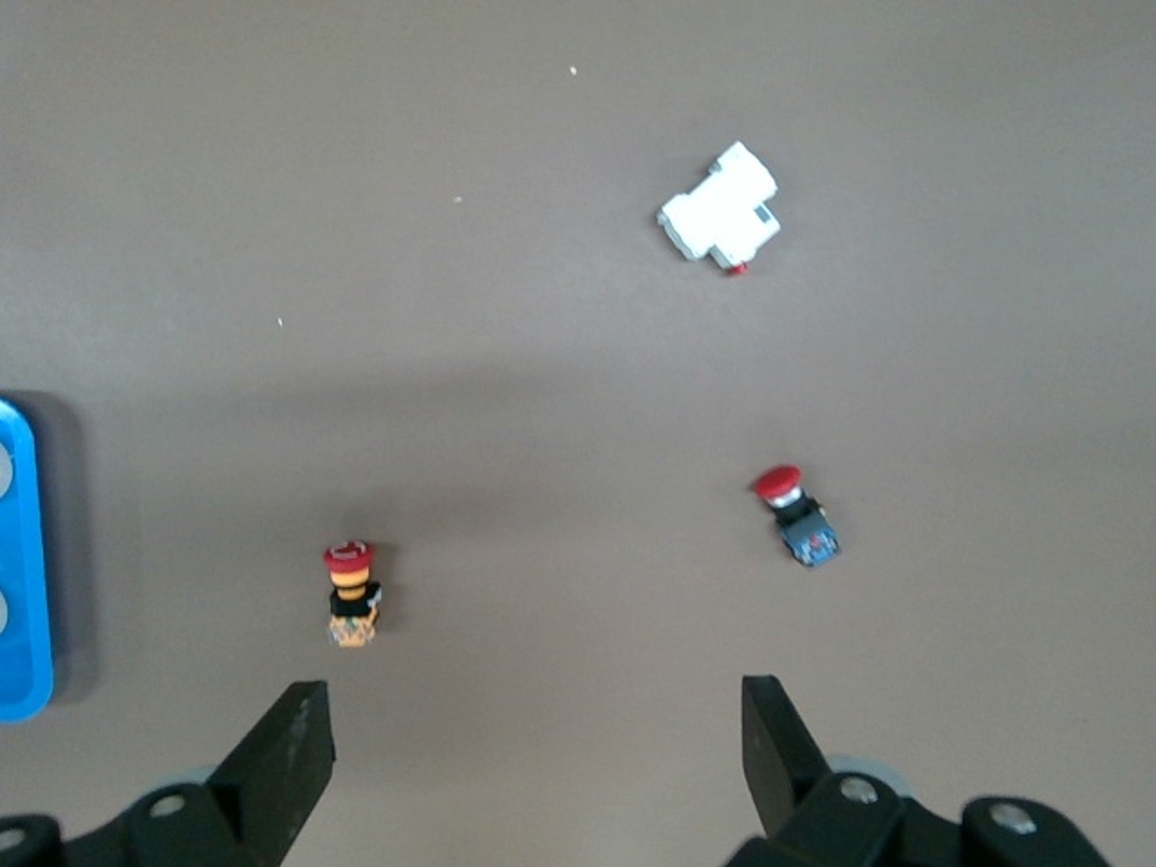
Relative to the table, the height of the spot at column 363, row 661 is 0.0 inches.
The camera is 21.8 inches above the table.
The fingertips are 15.8 inches off the table.
